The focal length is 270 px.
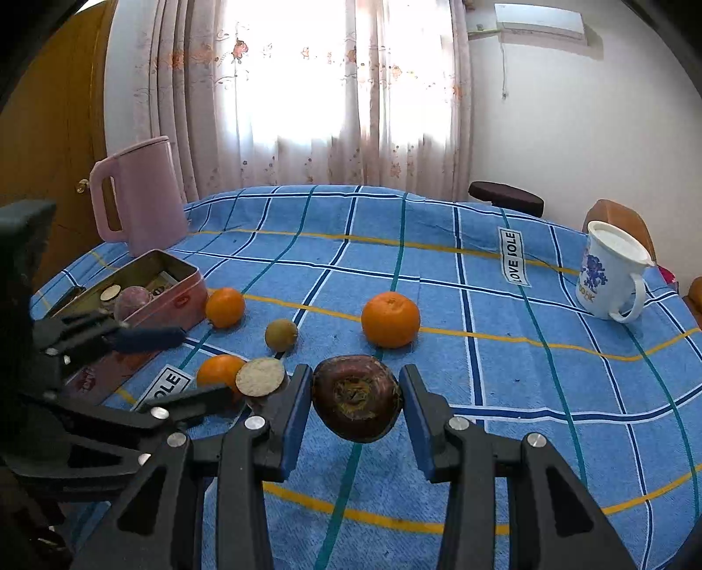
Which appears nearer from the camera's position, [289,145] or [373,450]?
[373,450]

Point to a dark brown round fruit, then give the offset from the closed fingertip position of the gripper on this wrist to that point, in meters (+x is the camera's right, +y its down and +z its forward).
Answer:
[356, 398], offset (0.000, 0.003, -0.023)

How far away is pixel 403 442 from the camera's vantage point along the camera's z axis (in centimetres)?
14.4

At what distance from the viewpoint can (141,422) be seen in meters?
0.079

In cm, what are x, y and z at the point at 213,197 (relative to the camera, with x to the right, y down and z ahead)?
(-29.5, -22.1, 48.2)

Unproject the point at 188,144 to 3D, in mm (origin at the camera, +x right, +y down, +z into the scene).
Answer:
(-653, -623, 778)

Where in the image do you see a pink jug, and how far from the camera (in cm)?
[140, 195], 34.1 cm

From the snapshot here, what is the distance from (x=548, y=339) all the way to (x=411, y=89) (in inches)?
73.51

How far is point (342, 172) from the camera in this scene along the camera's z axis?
1.347 m

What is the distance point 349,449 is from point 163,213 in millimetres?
495

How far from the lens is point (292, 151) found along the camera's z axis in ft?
3.702

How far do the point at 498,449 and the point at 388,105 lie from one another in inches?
67.87

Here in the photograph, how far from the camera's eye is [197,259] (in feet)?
1.161

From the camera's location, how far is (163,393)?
165mm

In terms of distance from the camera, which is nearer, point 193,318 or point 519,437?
point 519,437

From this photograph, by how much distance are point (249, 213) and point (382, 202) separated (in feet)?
0.764

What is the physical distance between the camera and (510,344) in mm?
203

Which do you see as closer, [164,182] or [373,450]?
[373,450]

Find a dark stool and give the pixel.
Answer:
[506,197]

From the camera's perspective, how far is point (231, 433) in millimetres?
70
